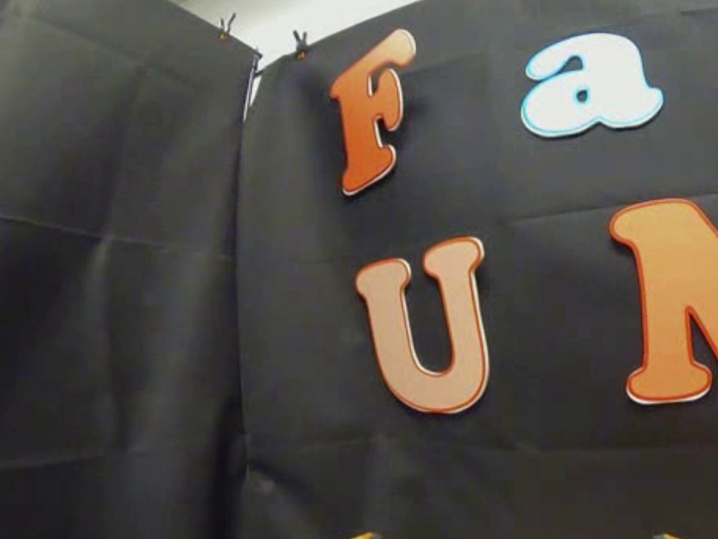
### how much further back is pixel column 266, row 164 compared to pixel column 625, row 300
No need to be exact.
Roughly 50 cm.

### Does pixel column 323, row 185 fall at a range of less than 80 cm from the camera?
No

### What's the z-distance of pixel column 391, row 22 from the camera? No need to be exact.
Close to 104 cm.

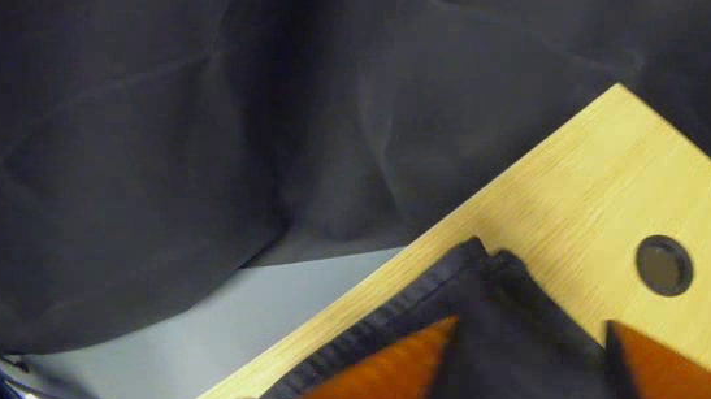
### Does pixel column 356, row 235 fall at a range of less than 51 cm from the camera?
No

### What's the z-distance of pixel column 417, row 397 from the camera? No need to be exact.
Close to 10 cm.

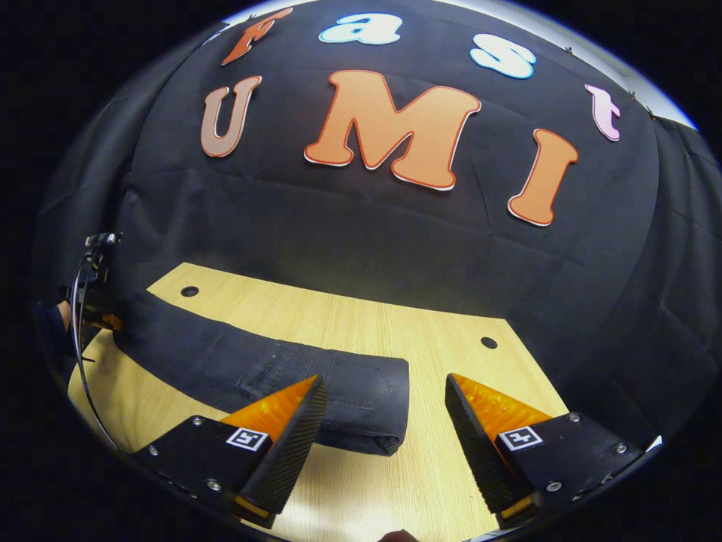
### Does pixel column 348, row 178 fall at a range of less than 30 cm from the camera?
No

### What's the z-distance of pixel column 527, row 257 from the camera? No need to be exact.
Close to 59 cm.

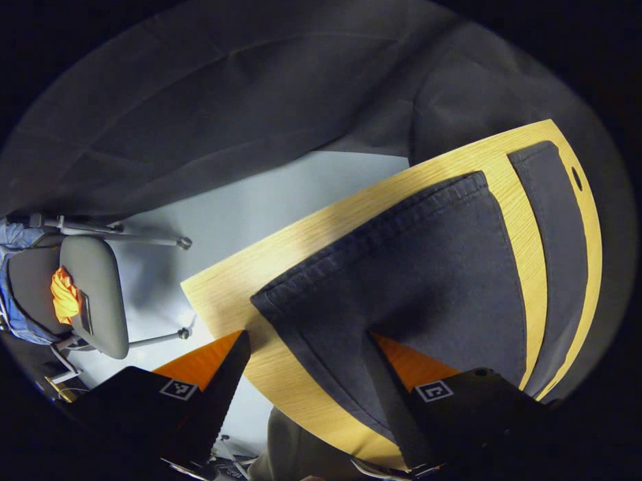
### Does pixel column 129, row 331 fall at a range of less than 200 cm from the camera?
Yes

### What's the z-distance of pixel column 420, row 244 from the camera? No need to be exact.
Close to 14 cm.

